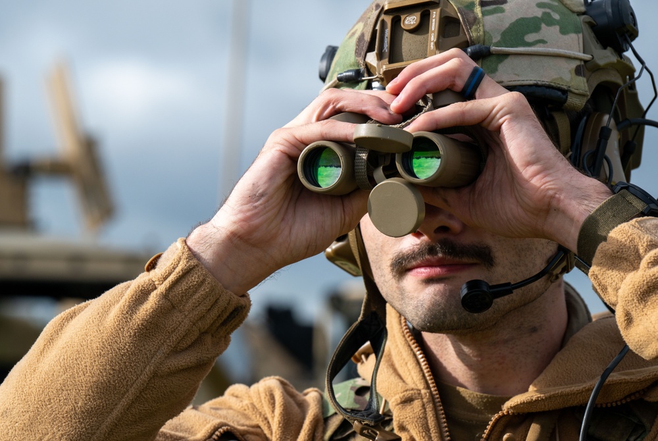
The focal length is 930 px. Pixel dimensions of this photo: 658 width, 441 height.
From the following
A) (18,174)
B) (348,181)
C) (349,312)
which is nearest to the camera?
(348,181)

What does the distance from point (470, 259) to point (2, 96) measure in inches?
754

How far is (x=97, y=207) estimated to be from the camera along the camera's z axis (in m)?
25.8

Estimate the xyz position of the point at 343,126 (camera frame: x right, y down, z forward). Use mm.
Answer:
(38, -245, 2410)

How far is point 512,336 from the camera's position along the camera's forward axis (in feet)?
9.50

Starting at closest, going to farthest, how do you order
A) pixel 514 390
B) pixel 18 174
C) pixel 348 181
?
pixel 348 181, pixel 514 390, pixel 18 174

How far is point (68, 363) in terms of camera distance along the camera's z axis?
100 inches

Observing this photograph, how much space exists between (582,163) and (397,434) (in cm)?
100

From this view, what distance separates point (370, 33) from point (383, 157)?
0.70m

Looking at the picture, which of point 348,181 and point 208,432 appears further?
point 208,432

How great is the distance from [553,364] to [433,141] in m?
0.86

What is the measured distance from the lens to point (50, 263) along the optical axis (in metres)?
16.0

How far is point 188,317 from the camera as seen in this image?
2.54m

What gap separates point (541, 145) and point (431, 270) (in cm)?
51

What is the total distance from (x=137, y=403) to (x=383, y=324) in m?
0.94

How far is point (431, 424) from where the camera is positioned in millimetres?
2689

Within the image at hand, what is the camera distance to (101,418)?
8.19 feet

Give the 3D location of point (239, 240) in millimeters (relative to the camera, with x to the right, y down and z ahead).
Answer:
(-253, 57, 2631)

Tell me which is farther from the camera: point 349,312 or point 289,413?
point 349,312

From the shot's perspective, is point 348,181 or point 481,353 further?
point 481,353

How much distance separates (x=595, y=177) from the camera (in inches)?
109

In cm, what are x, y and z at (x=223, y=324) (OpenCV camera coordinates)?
(-30, 29, 260)

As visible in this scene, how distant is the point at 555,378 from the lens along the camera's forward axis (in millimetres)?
2686
